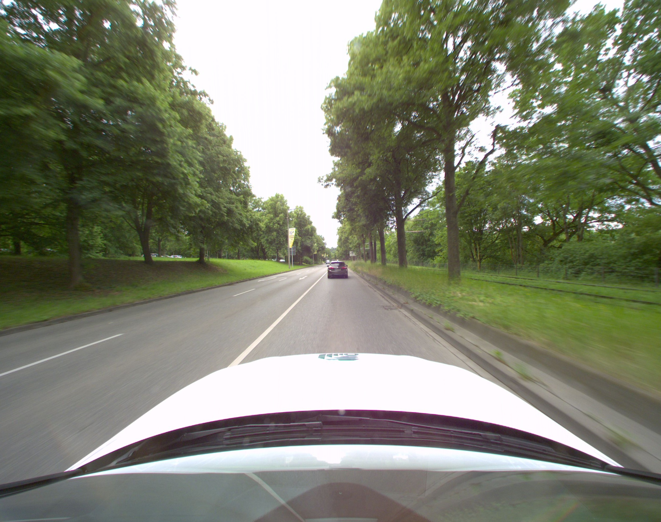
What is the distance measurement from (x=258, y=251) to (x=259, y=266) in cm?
4108

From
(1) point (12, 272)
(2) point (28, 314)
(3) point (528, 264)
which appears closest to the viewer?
(2) point (28, 314)

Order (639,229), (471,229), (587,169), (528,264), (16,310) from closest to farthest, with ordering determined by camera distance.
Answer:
(587,169), (16,310), (639,229), (528,264), (471,229)

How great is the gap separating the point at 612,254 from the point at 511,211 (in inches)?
398

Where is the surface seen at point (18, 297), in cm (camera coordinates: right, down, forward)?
(-1173, 139, 916)

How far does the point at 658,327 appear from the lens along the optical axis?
2.47 metres

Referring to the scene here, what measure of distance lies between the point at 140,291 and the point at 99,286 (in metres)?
2.46

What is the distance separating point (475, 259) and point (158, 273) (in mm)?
37811

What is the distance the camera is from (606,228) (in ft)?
92.7

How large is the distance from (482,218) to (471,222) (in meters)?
1.66

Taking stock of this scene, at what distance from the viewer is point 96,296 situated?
34.7 ft

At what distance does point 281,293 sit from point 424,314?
7.41m

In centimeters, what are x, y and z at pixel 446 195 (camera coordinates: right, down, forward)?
(457, -261, 1018)

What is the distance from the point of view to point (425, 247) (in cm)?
5337

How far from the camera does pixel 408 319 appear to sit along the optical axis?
6.24 m

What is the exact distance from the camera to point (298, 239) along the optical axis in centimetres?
6230

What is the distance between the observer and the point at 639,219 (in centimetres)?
1459

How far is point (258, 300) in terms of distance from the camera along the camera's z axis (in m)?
9.78

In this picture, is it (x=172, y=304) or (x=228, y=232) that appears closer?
(x=172, y=304)

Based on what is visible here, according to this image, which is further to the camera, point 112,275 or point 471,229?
point 471,229

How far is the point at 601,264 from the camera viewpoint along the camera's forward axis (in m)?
17.2

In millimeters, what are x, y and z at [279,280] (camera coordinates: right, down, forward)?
(-4598, 1727, 20291)

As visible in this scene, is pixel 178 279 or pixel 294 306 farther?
pixel 178 279
